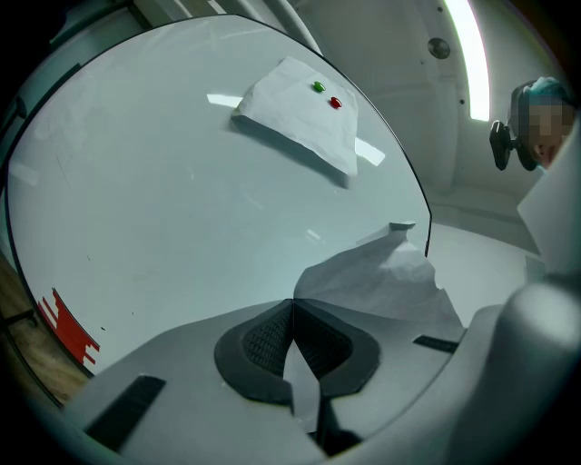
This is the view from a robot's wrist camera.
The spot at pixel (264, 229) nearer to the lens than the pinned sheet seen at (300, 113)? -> Yes
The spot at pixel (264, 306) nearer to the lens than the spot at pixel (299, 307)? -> No
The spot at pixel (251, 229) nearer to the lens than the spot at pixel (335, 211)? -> Yes
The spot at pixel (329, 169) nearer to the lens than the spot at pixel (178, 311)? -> No
